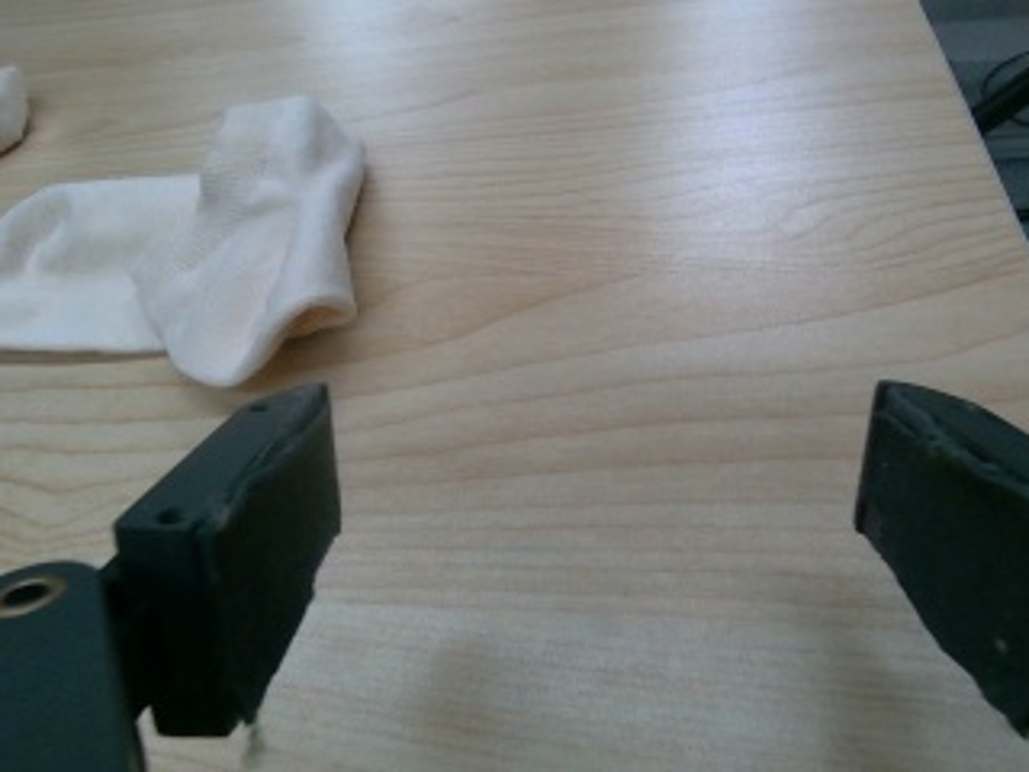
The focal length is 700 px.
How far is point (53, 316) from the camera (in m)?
0.20
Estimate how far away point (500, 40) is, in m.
0.26
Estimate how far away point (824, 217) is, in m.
0.17
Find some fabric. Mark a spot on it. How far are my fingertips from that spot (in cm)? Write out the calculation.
Where the fingertips would meet: at (597, 426), depth ≈ 11.2 cm
Fabric: at (184, 265), depth ≈ 18.7 cm
Ahead = object depth − fingertip depth = 18.7 − 11.2 = 7.5 cm
Right of the fingertips ≈ -10.5 cm
Down from the fingertips ≈ -3.9 cm
Distance = √(ahead² + right² + down²) = √(7.5² + (-10.5)² + (-3.9)²) = 13.5 cm
